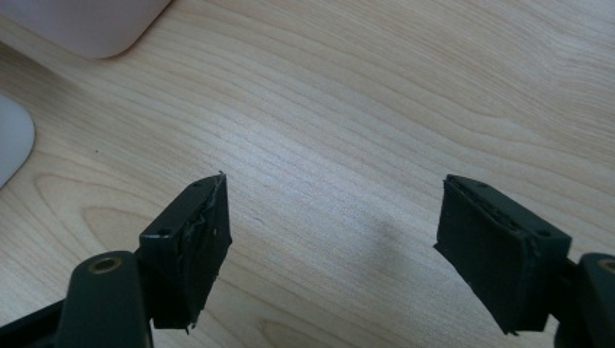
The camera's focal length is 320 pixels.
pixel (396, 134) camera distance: 14.3 cm
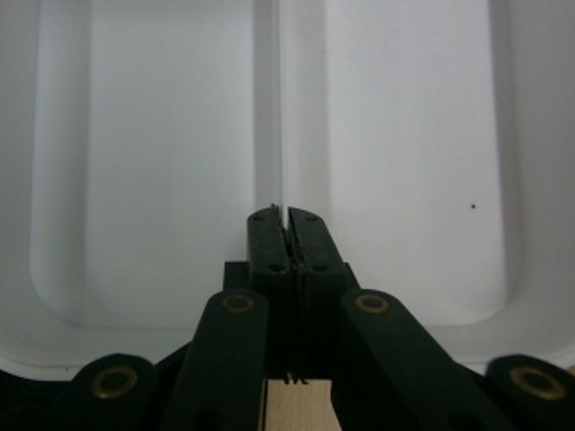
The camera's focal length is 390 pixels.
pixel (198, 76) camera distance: 18.8 cm
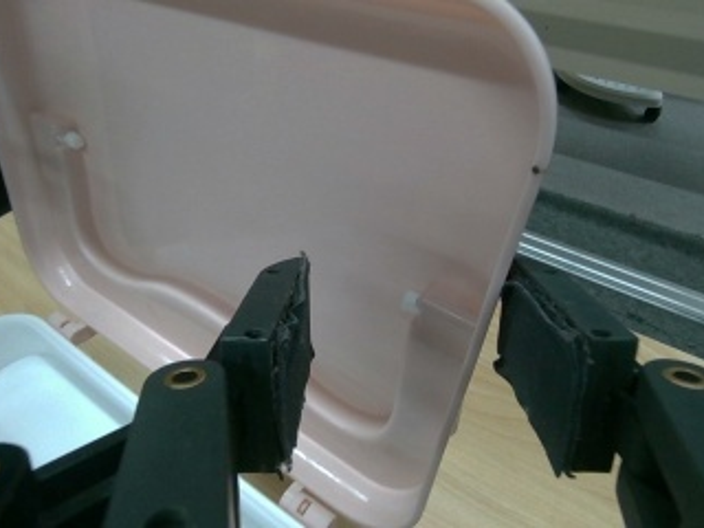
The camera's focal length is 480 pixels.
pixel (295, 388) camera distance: 8.6 cm
